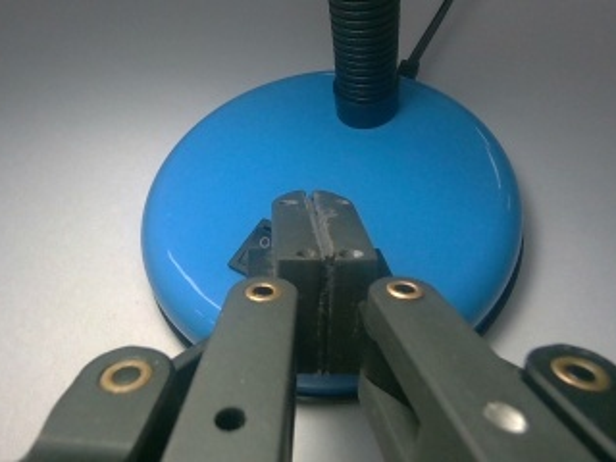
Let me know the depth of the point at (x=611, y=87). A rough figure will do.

~19 cm

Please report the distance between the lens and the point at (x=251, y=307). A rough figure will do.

~7 cm

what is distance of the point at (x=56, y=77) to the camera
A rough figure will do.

~25 cm

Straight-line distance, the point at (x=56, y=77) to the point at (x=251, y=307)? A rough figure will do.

~26 cm

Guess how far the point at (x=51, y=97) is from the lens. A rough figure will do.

~24 cm

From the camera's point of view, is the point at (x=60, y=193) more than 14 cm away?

yes

